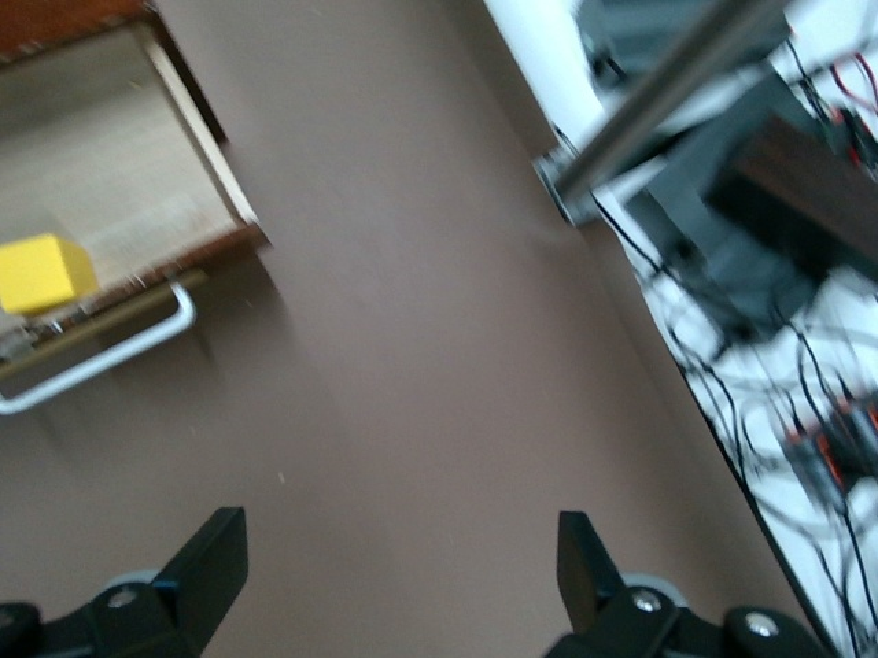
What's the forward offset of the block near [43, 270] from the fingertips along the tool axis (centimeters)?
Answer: 21.4
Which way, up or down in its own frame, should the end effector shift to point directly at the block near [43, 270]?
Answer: up
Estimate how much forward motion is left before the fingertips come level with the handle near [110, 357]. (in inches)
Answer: 10.4
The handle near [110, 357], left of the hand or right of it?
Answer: left
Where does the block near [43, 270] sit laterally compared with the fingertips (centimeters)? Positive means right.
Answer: -26.5
